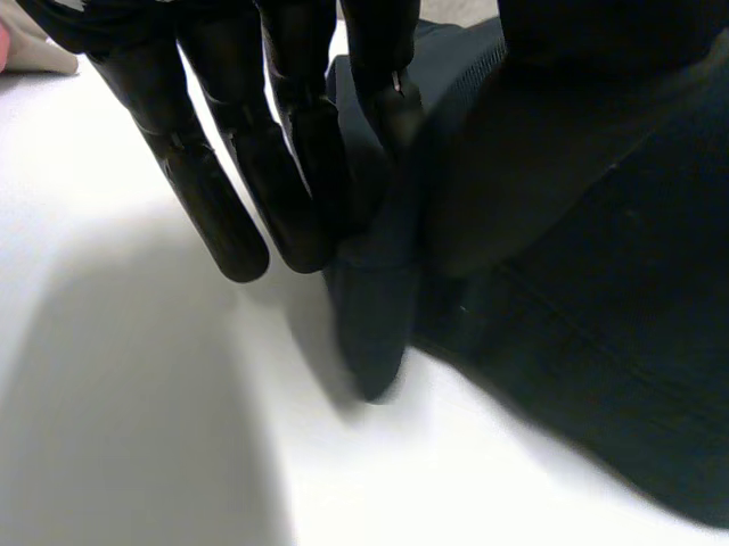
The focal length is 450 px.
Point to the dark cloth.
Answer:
[570,284]

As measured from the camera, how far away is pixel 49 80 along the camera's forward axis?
0.882 ft

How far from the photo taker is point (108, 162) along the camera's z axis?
0.23 metres

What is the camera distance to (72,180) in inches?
8.36

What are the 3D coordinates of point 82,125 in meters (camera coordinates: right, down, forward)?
(-0.155, -0.083, 0.243)

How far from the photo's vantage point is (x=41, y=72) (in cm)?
27.4

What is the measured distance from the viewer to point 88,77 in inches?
11.18

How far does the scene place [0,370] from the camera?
15.2cm

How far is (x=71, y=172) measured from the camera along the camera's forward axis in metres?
0.21

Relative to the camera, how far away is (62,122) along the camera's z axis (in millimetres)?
241
